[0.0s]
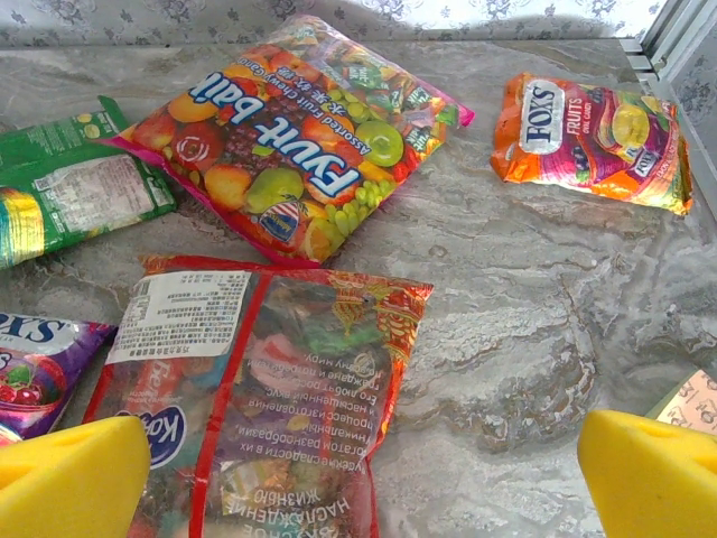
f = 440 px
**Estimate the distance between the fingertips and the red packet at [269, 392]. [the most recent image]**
166 mm

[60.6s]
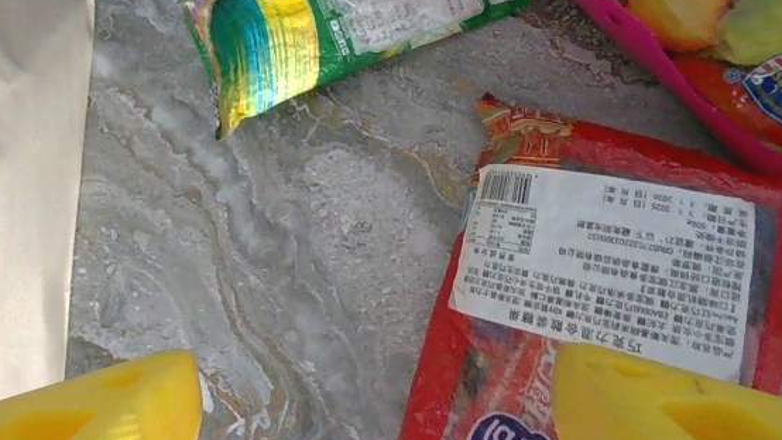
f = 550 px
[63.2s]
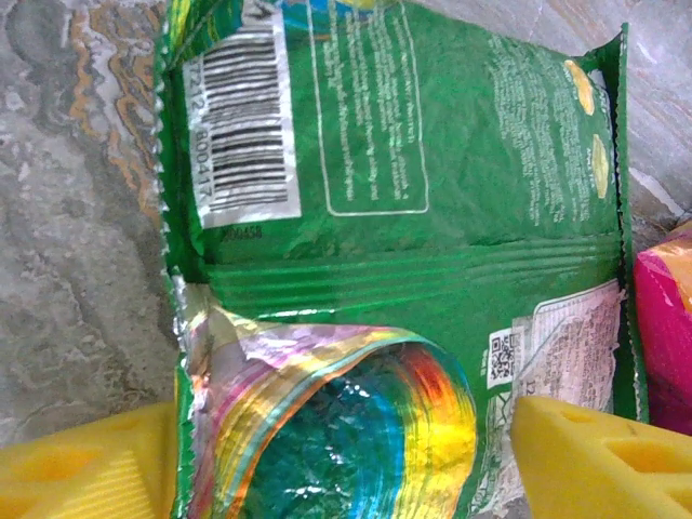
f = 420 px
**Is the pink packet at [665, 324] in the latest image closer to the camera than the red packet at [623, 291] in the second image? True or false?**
true

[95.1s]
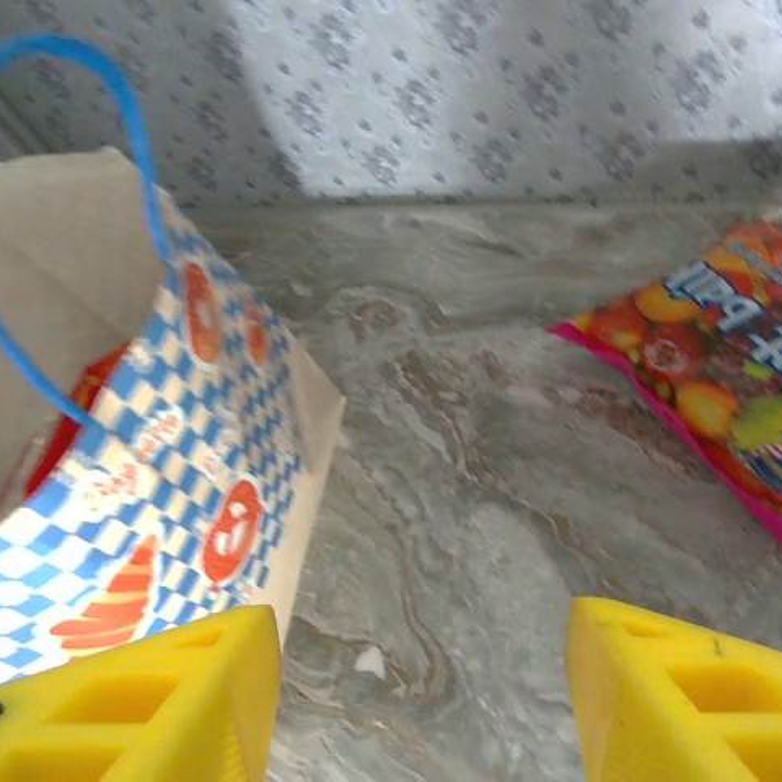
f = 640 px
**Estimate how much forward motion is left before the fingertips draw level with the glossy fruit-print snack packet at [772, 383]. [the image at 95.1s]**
276 mm

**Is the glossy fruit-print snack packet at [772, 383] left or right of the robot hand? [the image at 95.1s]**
right

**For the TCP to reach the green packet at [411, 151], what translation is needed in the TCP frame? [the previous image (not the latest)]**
10 mm right, 57 mm up and 6 mm forward

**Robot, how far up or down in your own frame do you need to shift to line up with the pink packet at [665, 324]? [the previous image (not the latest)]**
6 mm up

